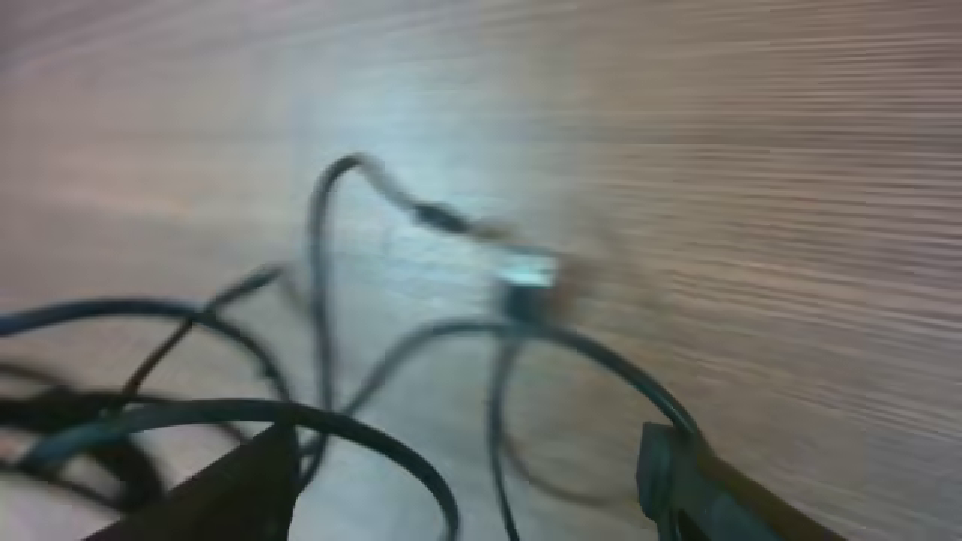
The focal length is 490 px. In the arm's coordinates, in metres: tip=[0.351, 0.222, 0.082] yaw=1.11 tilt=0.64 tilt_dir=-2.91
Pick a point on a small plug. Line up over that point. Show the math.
Small plug: at (525, 278)
Going straight down, the gripper lands at: (585, 377)
Error right in the picture ≈ -0.024 m
Error up in the picture ≈ 0.036 m
Picture right, in the arm's axes = (cos(yaw), sin(yaw)) = (cos(1.11), sin(1.11)) = (0.445, 0.896)
Picture up, in the arm's axes = (-sin(yaw), cos(yaw)) = (-0.896, 0.445)
Move = error right × picture right + error up × picture up = -0.024 × (0.445, 0.896) + 0.036 × (-0.896, 0.445) = (-0.043, -0.005) m
Target = tip + move = (0.351, 0.222) + (-0.043, -0.005) = (0.308, 0.217) m
Distance to move = √((-0.043)² + (-0.005)²) = 0.043 m
Lined up to begin with (within 0.02 m)? 0.043 ≥ 0.02, so no
